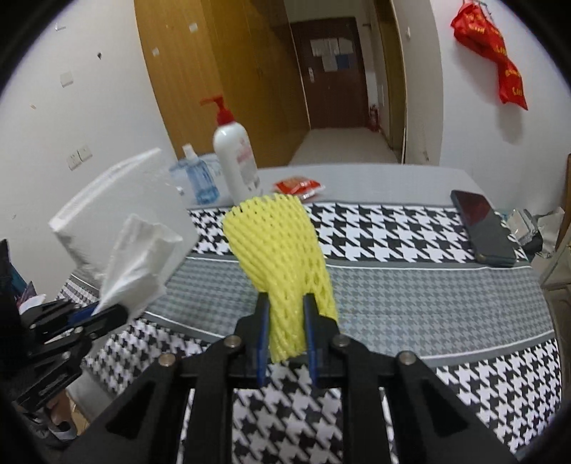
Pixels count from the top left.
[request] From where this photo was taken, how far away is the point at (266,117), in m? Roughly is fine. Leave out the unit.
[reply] 1.74
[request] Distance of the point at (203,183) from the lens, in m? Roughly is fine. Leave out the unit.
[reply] 0.40
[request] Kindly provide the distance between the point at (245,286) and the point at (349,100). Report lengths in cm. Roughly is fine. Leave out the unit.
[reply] 373
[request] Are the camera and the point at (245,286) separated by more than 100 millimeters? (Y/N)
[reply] Y
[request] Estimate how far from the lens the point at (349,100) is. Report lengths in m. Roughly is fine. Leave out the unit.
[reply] 2.92
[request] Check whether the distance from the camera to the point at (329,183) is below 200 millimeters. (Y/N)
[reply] N
